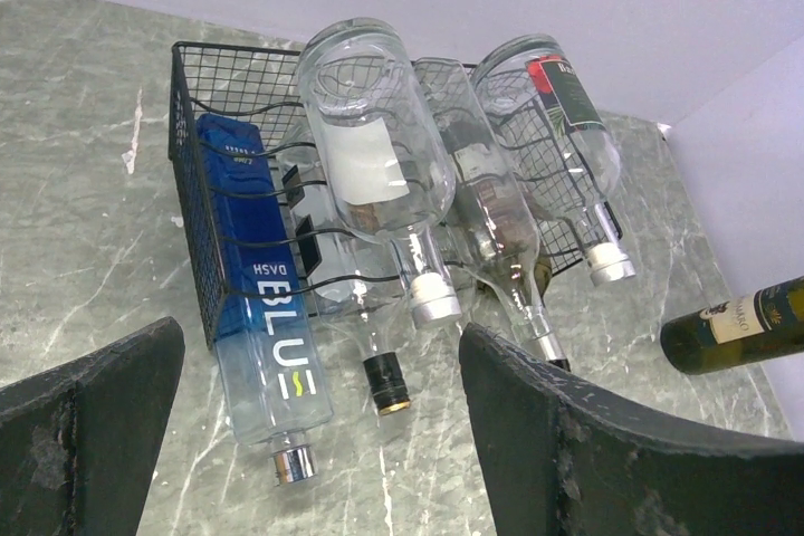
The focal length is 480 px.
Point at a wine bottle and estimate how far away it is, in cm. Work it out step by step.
Location: (756, 328)
Edges: (734, 300), (752, 362)
Apparent size = sqrt((752 - 734)^2 + (362 - 300)^2) = 65 px
Physical size ≈ 7.0 cm
Depth = focal length * physical size / apparent size = 480 * 7.0 / 65 = 51.7 cm
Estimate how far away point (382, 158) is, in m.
0.357
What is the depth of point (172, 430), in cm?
38.4
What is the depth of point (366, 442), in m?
0.434
